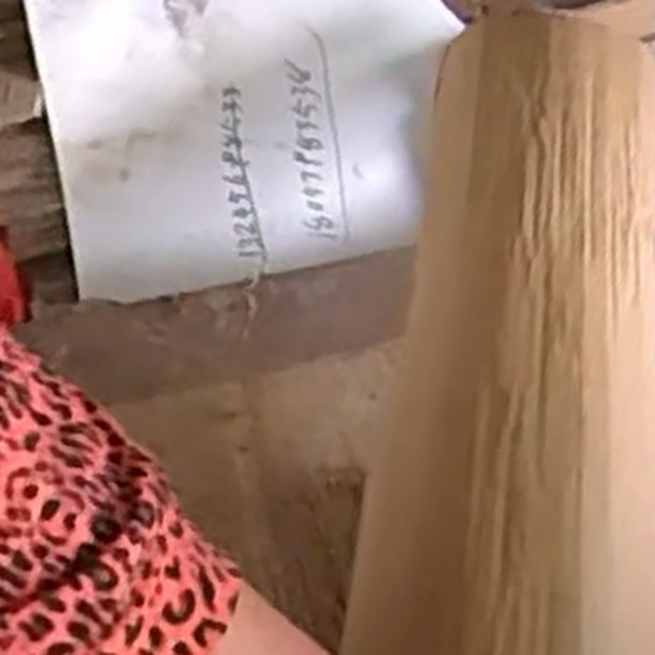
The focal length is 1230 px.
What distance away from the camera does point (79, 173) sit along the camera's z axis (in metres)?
0.891

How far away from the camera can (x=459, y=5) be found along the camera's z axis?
87.1 centimetres

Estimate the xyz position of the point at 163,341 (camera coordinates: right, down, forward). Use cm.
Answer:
(-10.4, 0.9, 80.0)

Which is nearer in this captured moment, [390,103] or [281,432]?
[281,432]

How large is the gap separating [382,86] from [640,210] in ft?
0.871

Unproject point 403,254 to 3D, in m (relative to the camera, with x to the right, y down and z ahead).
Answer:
(0.052, -0.050, 0.832)

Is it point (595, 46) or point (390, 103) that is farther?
point (390, 103)

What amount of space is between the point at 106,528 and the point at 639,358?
36.4 cm

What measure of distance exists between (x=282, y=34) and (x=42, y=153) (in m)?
0.191

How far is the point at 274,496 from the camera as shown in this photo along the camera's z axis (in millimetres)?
713

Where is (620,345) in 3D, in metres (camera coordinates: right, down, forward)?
(0.151, 0.009, 0.629)

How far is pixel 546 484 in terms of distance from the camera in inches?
20.92

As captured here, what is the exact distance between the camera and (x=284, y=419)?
75.8 centimetres

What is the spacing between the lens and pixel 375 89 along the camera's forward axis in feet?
2.873

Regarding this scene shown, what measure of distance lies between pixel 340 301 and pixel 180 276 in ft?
0.454

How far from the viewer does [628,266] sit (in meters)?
0.651

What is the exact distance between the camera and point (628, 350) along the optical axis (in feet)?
2.069

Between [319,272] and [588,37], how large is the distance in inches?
9.08

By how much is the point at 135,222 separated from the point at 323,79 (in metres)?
0.168

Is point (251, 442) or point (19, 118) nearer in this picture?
point (251, 442)

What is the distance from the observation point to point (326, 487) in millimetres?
708
